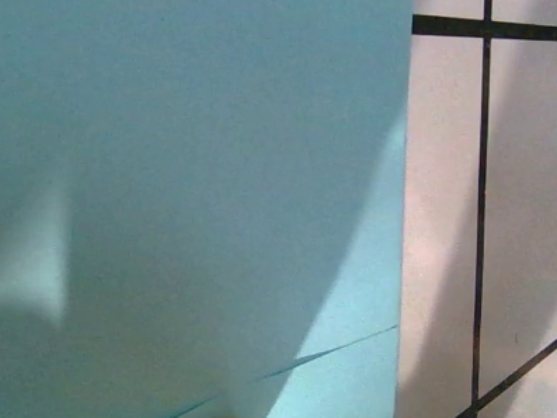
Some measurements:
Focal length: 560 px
<question>Which sits in front relative to the camera, the paper seen at (x=100, y=188) or the surface at (x=508, y=140)?
[1] the surface at (x=508, y=140) [2] the paper seen at (x=100, y=188)</question>
<answer>2</answer>
<question>Of the surface at (x=472, y=68) and the surface at (x=184, y=192), which lies nearer to the camera?
[1] the surface at (x=184, y=192) [2] the surface at (x=472, y=68)</question>
<answer>1</answer>
<question>Estimate the camera's range to the surface at (x=14, y=243).
[1] 13.3 centimetres [2] 4.3 centimetres [3] 9.2 centimetres [4] 6.3 centimetres</question>
<answer>4</answer>
<question>From this vantage point, how far off is the surface at (x=343, y=344)?
[1] 11.0 centimetres [2] 5.4 centimetres [3] 2.6 centimetres</question>
<answer>1</answer>
<question>What is the distance between the camera and the surface at (x=139, y=129)?
[1] 12.1 centimetres [2] 7.4 centimetres [3] 19.8 centimetres</question>
<answer>2</answer>
<question>Does the gap between the lens and the surface at (x=125, y=271) exceed 3 centimetres?
[1] Yes [2] No</question>
<answer>1</answer>
